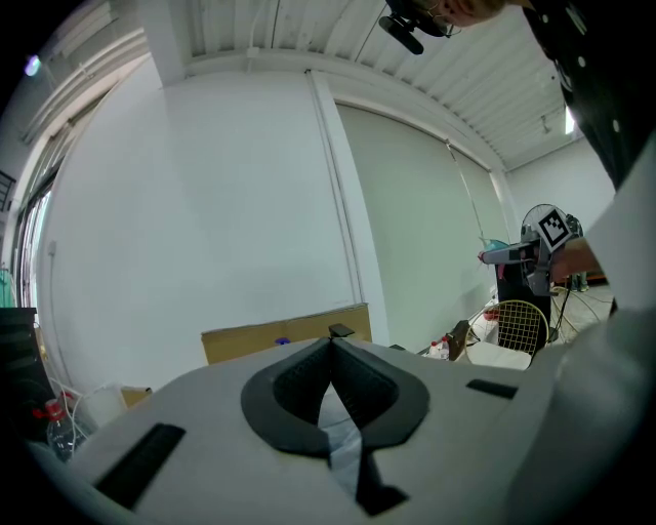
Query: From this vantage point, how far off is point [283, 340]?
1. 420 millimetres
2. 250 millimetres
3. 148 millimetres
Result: 1. 420 millimetres
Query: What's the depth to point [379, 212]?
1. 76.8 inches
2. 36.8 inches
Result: 2. 36.8 inches
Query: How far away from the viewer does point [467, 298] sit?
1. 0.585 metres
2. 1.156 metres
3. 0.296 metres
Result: 2. 1.156 metres
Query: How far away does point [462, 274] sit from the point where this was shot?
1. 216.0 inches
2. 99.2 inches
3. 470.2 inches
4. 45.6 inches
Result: 4. 45.6 inches
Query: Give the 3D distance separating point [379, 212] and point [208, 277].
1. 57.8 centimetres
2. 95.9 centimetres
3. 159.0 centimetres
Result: 2. 95.9 centimetres
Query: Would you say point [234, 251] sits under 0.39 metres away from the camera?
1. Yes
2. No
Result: 2. No
